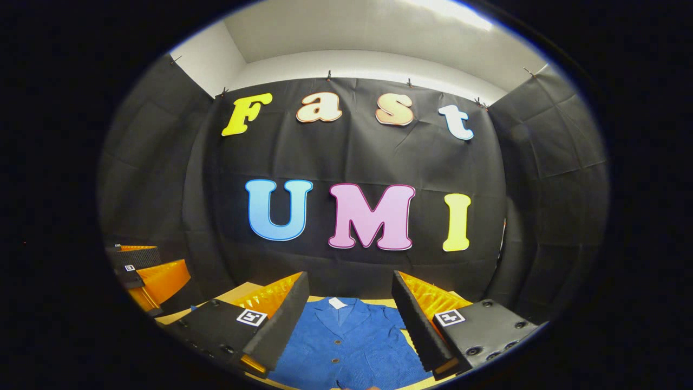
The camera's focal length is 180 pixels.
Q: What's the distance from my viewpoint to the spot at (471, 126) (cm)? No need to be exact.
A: 73 cm
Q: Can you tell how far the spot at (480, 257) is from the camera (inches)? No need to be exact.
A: 25 in
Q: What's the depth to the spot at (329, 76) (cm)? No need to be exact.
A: 83 cm
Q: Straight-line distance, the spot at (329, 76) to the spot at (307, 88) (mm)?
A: 189 mm
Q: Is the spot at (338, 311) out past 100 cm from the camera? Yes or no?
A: no
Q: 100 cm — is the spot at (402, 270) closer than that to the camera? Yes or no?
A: yes
